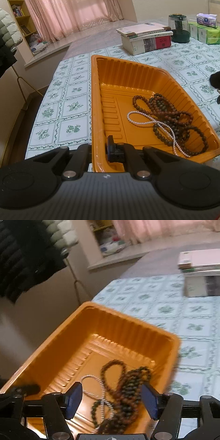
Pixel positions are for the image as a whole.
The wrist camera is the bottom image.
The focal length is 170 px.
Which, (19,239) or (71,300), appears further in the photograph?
(71,300)

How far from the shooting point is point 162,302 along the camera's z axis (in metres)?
0.514

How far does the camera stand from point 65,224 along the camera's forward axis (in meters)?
0.956

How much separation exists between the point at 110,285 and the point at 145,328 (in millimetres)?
524

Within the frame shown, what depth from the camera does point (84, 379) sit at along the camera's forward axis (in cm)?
29.9

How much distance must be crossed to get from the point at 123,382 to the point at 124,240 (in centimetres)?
208.7

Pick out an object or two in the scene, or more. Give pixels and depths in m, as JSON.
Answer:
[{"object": "beads", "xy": [128, 392], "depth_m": 0.266}]

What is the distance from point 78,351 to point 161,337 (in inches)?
6.40

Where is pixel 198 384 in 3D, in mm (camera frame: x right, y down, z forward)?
(147, 87, 251)

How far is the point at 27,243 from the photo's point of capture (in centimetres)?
79.9

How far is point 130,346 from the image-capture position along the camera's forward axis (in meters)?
0.348

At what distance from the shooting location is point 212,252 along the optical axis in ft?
1.489

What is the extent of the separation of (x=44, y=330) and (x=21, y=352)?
0.943 feet

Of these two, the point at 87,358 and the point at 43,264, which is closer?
the point at 87,358

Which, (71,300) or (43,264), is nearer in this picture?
(43,264)

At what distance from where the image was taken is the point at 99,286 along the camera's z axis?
1.789 meters

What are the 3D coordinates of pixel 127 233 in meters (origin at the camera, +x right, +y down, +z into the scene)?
(0.207, -1.195, 1.917)

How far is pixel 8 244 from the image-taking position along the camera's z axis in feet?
2.398
